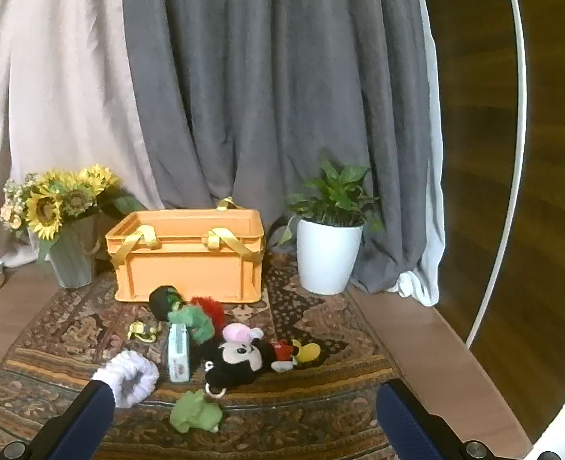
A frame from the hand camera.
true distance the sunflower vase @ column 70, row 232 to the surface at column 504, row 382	867 millimetres
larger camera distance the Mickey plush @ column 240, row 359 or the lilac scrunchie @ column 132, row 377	The Mickey plush
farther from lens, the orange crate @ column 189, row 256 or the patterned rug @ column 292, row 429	The orange crate
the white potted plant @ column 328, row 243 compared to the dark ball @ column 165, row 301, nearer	The dark ball
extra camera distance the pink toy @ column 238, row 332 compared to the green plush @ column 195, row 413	161 millimetres
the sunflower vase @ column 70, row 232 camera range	557 millimetres
